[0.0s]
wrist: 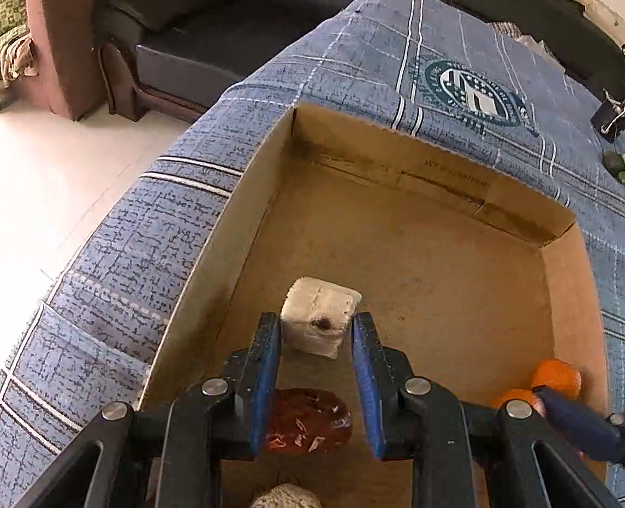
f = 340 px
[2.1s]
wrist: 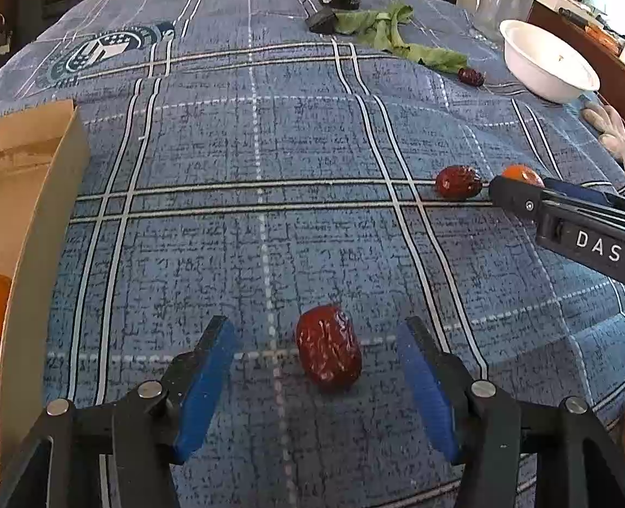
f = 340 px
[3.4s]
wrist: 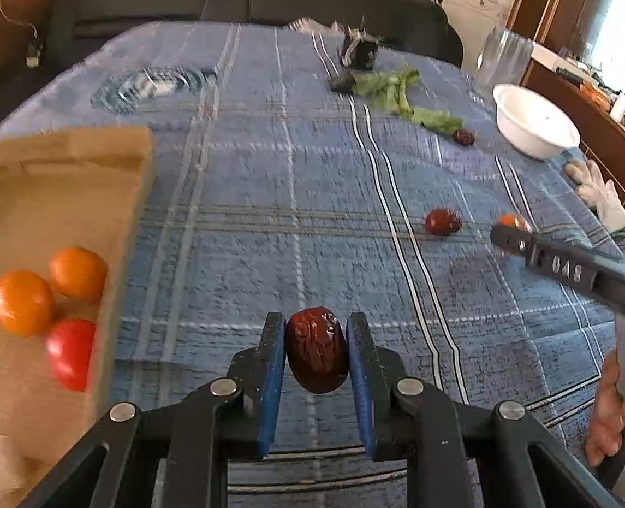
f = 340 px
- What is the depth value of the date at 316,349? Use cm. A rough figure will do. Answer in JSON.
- {"estimate_cm": 11}
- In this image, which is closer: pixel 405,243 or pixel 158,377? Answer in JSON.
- {"estimate": "pixel 158,377"}
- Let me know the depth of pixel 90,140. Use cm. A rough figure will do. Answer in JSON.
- {"estimate_cm": 19}
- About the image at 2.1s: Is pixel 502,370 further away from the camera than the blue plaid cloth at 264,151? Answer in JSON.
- {"estimate": false}
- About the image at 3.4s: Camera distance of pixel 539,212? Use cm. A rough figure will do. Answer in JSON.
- {"estimate_cm": 28}
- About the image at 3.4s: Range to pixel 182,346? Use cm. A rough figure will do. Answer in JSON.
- {"estimate_cm": 15}
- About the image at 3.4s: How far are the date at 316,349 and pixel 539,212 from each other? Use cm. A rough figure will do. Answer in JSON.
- {"estimate_cm": 30}
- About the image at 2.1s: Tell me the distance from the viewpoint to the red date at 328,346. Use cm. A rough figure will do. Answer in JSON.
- {"estimate_cm": 11}
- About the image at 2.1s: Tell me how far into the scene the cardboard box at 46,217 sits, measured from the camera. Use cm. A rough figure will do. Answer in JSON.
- {"estimate_cm": 11}
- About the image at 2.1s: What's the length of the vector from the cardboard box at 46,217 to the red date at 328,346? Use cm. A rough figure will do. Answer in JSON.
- {"estimate_cm": 13}
